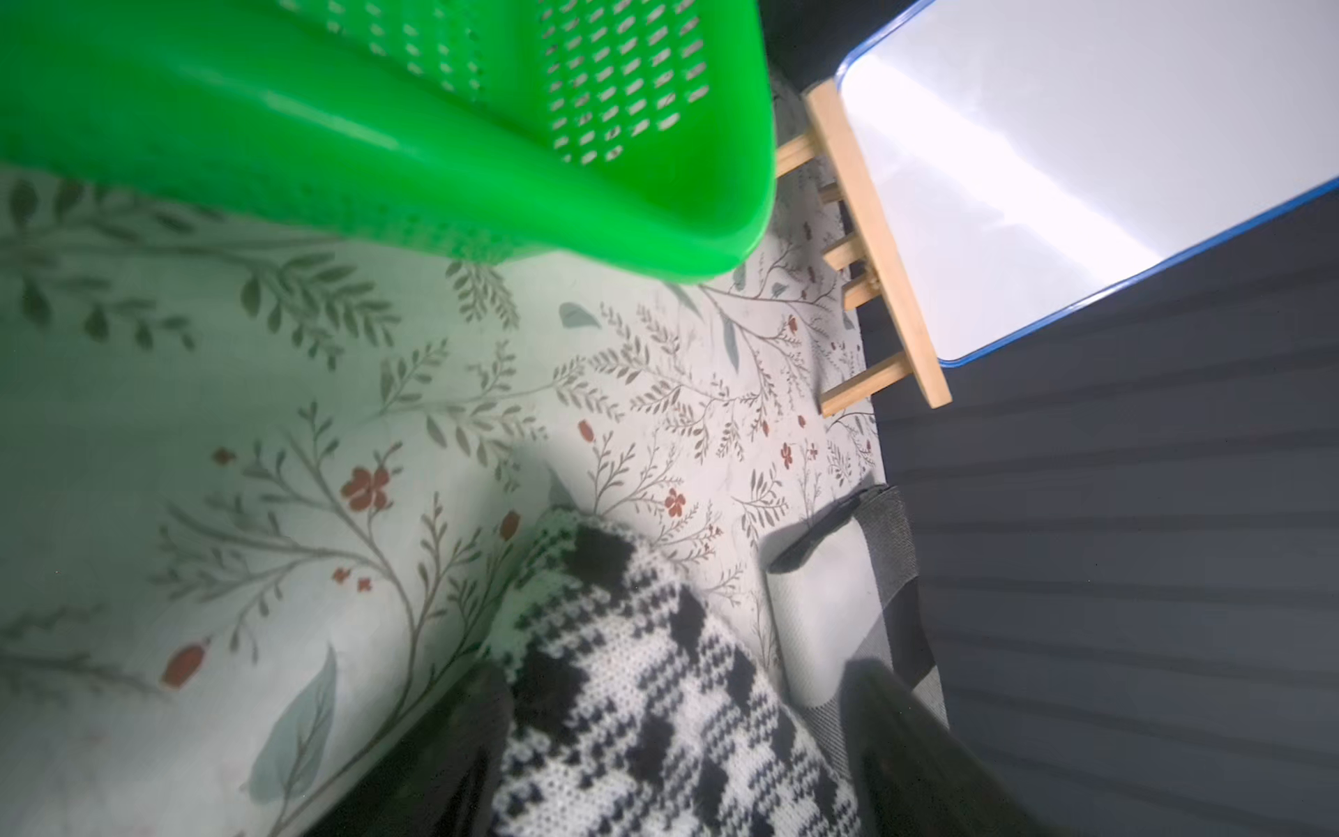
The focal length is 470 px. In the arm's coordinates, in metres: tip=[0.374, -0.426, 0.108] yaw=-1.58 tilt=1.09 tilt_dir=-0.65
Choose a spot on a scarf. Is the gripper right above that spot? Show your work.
Scarf: at (653, 710)
Going straight down, the gripper lands at: (530, 658)
Error right in the picture ~ 0.040 m
Error up in the picture ~ -0.017 m
Picture right, in the arm's axes = (cos(yaw), sin(yaw)) = (cos(-1.58), sin(-1.58)) = (-0.009, -1.000)
Picture up, in the arm's axes = (-sin(yaw), cos(yaw)) = (1.000, -0.009)
Move = error right * picture right + error up * picture up = 0.040 * (-0.009, -1.000) + (-0.017) * (1.000, -0.009) = (-0.017, -0.040) m
New position = tip + move = (0.374, -0.426) + (-0.017, -0.040) = (0.357, -0.466) m
Length of the move = sqrt((-0.017)**2 + (-0.040)**2) = 0.043 m
Lined up (within 0.02 m)? 0.043 >= 0.02, so no
